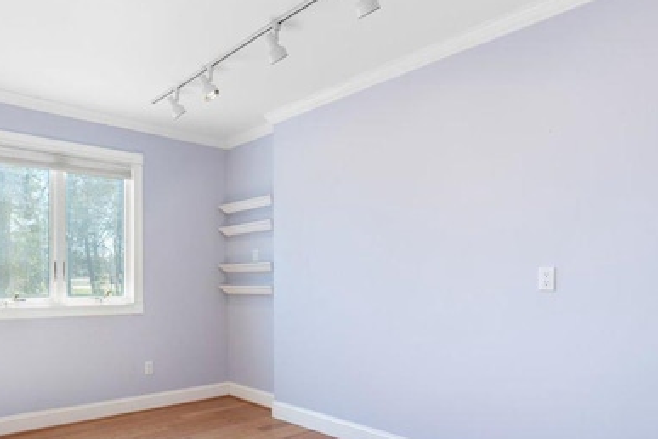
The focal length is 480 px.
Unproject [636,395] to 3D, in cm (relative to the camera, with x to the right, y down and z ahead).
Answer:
(137, 82, 240)

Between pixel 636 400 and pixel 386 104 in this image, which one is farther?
pixel 386 104

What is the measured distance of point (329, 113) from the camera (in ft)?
12.7

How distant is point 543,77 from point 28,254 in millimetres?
3664

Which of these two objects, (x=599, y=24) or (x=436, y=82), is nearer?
(x=599, y=24)

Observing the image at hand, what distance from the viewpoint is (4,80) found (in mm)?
3254

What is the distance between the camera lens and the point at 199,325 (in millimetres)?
4564

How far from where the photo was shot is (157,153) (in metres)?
4.43

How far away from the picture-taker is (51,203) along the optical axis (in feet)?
12.1

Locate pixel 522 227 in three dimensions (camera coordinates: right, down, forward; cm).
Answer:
(101, 6, 282)

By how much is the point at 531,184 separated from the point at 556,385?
1046 millimetres

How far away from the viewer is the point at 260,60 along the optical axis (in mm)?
3248

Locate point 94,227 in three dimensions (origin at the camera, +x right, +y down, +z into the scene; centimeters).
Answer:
(-205, 6, 396)

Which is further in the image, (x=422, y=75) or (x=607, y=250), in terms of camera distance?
(x=422, y=75)

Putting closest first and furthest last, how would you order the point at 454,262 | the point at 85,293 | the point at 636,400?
the point at 636,400
the point at 454,262
the point at 85,293

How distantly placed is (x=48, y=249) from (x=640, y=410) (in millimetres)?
3938

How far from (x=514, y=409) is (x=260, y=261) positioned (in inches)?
98.3

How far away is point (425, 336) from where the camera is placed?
3130 mm

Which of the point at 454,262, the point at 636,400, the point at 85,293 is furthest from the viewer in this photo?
the point at 85,293

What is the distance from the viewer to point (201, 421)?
3.78m

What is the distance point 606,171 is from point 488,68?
0.87 meters

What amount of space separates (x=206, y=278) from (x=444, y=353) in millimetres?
2540

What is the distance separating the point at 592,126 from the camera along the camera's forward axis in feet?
8.70
